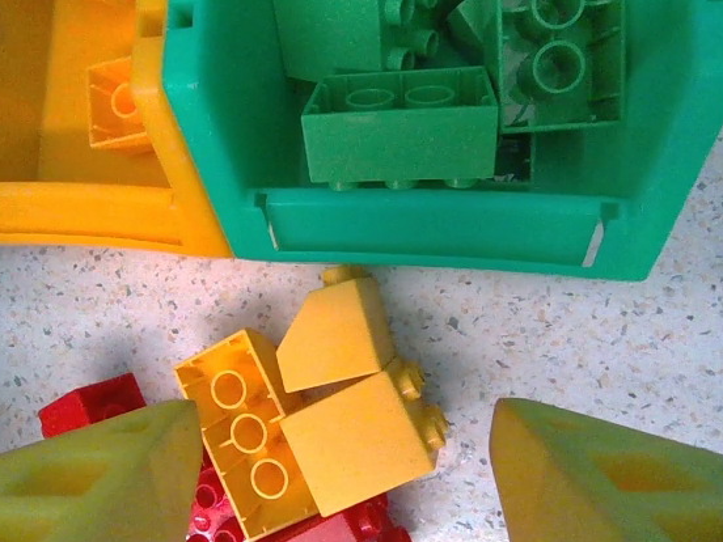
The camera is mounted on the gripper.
**Turned upside down by a half turn, would the image show the red lego seen at [92, 403] in its left half?**
no

**Would a sideways shift to the camera's right take the gripper toward or away from the red lego seen at [92, 403]?**
away from

